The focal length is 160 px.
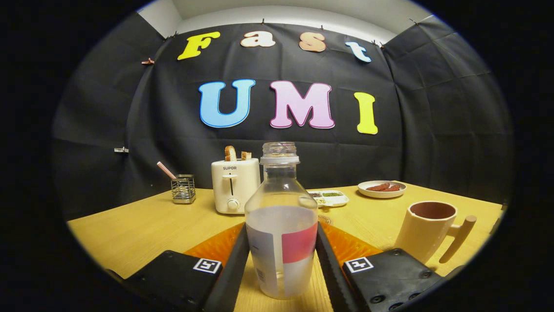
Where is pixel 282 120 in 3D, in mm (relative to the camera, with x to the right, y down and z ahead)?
(25, -198, 762)

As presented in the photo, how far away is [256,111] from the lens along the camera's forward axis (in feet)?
2.460

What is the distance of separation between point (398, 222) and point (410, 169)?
2.835 feet

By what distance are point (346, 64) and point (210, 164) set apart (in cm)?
110.2

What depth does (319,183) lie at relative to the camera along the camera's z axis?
2.586ft

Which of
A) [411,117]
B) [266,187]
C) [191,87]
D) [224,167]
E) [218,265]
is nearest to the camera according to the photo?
[218,265]

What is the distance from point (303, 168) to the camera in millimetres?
776

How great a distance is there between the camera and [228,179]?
1.261ft

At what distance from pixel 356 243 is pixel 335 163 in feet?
2.482

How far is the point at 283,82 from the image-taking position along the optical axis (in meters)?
0.767

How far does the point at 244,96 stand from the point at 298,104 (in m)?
0.280

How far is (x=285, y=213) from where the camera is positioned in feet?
0.341

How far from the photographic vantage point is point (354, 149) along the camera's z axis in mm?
825

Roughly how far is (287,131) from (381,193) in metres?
0.523

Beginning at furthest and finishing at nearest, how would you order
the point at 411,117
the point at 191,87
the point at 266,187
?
the point at 411,117 → the point at 191,87 → the point at 266,187

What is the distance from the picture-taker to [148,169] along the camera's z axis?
26.48 inches

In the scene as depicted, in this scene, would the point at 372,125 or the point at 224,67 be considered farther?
the point at 372,125

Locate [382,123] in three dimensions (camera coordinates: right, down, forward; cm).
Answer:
(69.0, -24.6, 86.9)

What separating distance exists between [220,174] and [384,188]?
592 millimetres

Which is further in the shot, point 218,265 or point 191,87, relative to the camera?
point 191,87

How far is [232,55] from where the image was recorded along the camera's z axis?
2.443ft

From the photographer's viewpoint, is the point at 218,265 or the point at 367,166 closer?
the point at 218,265

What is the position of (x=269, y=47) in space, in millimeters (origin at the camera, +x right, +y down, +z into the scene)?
(-60, -776, 774)
